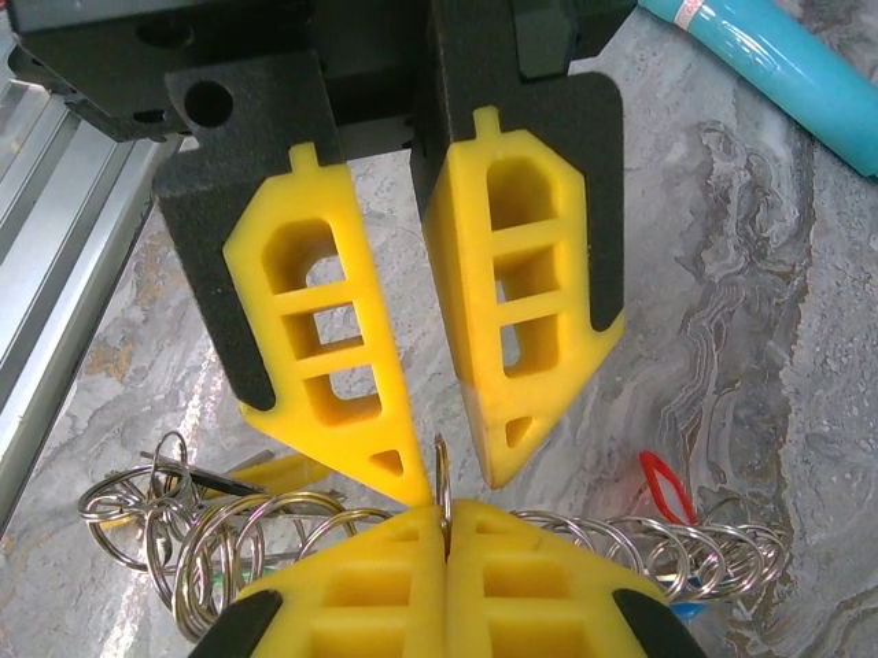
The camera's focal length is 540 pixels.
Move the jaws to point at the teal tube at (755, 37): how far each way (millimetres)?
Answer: Before approaching the teal tube at (755, 37), the arm must first move 172 mm to the right and 93 mm up.
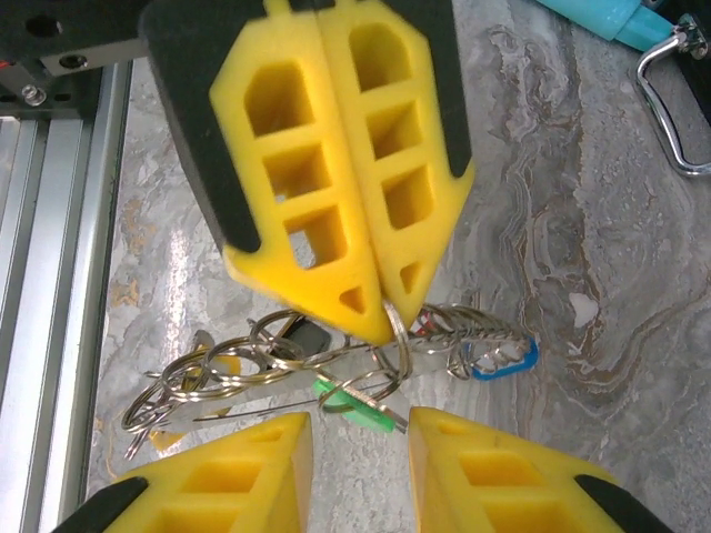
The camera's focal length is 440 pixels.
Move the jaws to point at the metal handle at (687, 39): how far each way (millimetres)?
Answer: Before approaching the metal handle at (687, 39), the arm must first move 231 mm to the right and 88 mm up.
